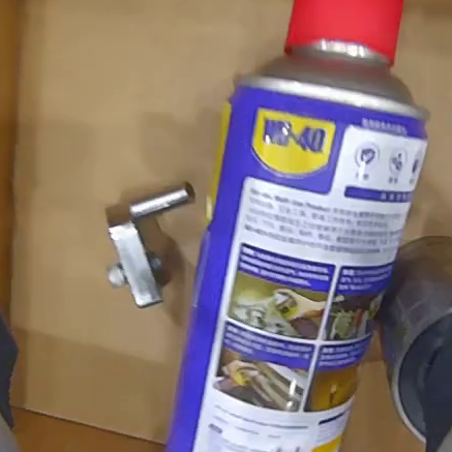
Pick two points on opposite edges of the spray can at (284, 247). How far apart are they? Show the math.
Real span ≈ 6.0 cm
Endpoints: (205, 232), (390, 269)
Apparent span = sqrt((390 - 205)^2 + (269 - 232)^2) = 189 px
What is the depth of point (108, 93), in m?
0.207
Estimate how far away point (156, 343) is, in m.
0.230
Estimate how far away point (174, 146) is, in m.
0.207
